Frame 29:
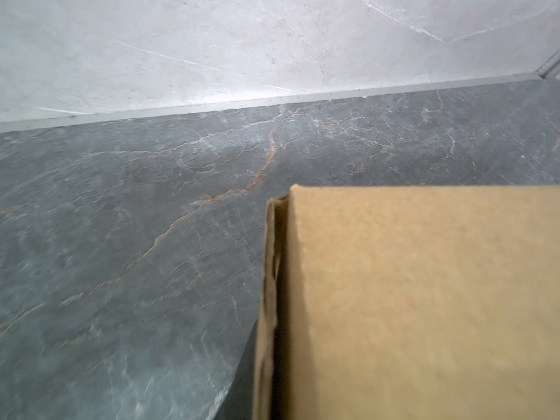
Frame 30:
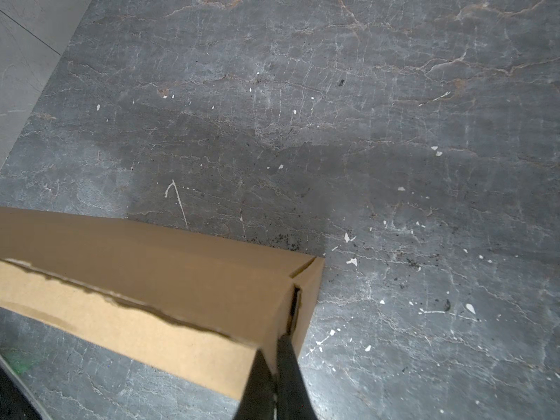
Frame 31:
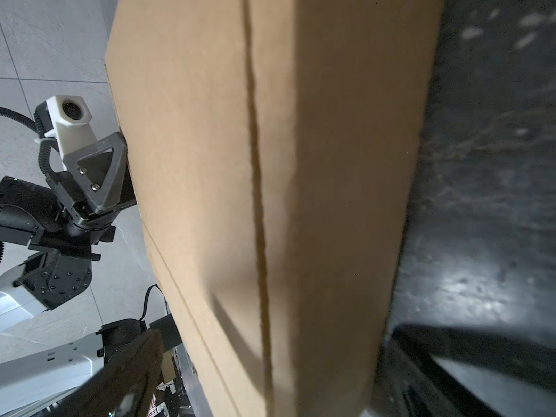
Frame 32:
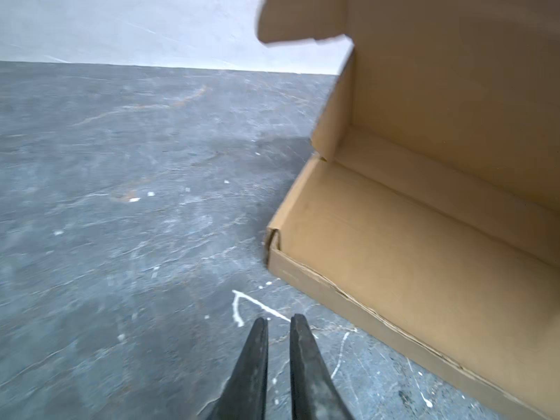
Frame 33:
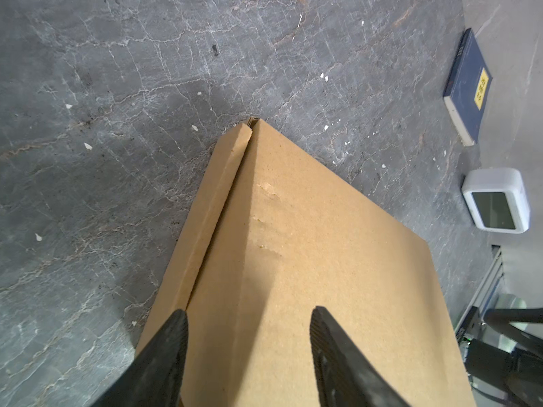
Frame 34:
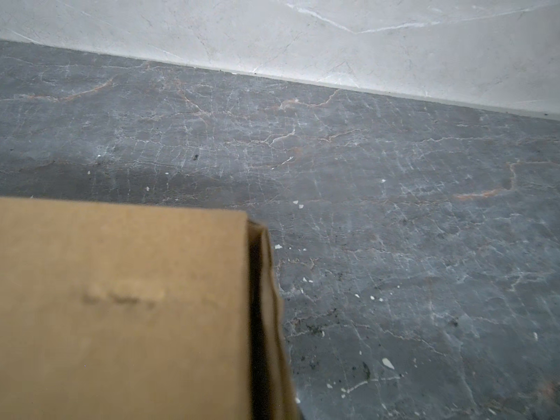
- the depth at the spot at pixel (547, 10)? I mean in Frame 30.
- Close to 25.3 cm.
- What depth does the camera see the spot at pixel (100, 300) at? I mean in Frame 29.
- Roughly 17.5 cm from the viewpoint.
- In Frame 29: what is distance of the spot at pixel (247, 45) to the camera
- Roughly 27.1 cm.
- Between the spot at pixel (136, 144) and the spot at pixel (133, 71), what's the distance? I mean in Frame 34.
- The distance is about 14.8 cm.
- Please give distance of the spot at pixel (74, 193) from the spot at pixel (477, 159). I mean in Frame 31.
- Somewhere around 34.2 cm.
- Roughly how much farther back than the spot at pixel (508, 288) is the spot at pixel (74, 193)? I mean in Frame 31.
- Estimated 19.5 cm.
